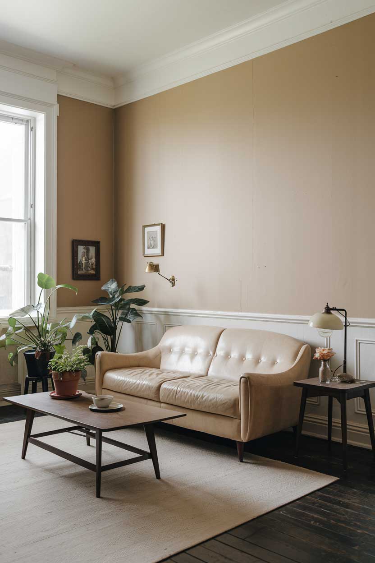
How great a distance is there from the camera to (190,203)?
17.9 feet

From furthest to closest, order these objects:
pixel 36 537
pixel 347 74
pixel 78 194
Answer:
1. pixel 78 194
2. pixel 347 74
3. pixel 36 537

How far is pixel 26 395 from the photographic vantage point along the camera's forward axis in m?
3.87

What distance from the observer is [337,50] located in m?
4.18

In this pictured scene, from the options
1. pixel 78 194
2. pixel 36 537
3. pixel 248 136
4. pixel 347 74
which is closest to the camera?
pixel 36 537

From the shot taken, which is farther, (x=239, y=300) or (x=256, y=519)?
(x=239, y=300)

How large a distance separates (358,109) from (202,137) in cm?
174

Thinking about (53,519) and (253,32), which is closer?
(53,519)

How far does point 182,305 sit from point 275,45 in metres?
2.66

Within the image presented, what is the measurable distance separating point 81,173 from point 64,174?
9.1 inches

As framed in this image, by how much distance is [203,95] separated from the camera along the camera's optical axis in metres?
5.33

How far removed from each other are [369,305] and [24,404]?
2.63 metres

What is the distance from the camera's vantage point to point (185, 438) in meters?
4.21

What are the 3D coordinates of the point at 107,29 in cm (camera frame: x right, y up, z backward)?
(-77, 245, -503)

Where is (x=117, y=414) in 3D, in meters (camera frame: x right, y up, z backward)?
(-0.44, -0.84, -3.28)

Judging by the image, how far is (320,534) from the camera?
99.6 inches

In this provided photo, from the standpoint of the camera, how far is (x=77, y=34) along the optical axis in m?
5.14

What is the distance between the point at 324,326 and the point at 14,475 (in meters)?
2.32

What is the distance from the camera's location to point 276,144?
4.63 m

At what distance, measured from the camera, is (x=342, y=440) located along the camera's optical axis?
11.2 ft

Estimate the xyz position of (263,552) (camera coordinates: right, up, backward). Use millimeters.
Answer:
(346, -1234, -2357)

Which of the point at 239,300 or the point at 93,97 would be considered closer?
the point at 239,300

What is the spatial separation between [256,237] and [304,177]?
0.71 metres
